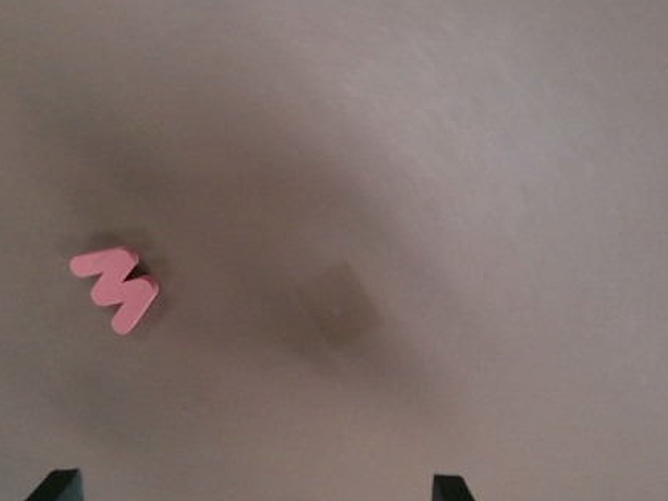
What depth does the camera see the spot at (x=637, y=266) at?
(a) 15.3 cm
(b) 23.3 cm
b
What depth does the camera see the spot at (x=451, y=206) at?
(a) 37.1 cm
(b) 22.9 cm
b
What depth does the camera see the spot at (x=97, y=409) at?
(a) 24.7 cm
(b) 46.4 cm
a
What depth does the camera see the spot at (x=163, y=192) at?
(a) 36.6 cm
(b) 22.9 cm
b
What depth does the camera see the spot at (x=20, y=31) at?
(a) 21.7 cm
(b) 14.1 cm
a
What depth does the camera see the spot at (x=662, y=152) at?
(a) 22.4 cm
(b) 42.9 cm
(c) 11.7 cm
a
